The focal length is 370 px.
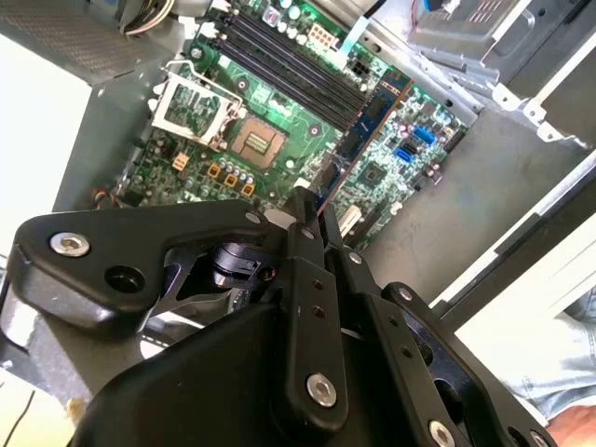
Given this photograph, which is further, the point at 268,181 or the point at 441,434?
the point at 268,181

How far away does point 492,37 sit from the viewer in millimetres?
186

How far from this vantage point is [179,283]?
0.308ft

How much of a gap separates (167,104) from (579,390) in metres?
0.96

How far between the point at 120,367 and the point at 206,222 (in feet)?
0.14

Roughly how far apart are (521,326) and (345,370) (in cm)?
53.2

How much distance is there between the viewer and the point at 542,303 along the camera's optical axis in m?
0.49

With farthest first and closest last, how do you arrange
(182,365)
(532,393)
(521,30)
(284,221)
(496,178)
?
1. (532,393)
2. (521,30)
3. (496,178)
4. (284,221)
5. (182,365)

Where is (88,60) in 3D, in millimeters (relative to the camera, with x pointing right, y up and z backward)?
(-116, 91, -203)

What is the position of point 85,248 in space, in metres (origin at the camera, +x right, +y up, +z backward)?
(-0.041, -0.005, -0.071)

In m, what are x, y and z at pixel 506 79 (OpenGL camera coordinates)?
(0.187, 0.129, -0.327)

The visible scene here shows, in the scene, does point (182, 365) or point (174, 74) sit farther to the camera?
point (174, 74)

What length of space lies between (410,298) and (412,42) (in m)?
0.26

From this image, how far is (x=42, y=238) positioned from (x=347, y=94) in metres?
0.29

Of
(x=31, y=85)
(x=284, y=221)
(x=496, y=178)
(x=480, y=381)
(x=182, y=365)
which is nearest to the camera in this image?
(x=182, y=365)

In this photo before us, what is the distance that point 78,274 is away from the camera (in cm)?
6.5

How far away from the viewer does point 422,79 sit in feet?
1.06

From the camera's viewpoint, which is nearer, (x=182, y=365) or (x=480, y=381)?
(x=182, y=365)

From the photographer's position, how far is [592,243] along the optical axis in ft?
1.44

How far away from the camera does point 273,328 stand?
8.2 centimetres

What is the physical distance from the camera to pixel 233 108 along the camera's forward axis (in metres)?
0.32

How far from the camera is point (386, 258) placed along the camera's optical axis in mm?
364

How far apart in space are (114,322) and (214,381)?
0.02m
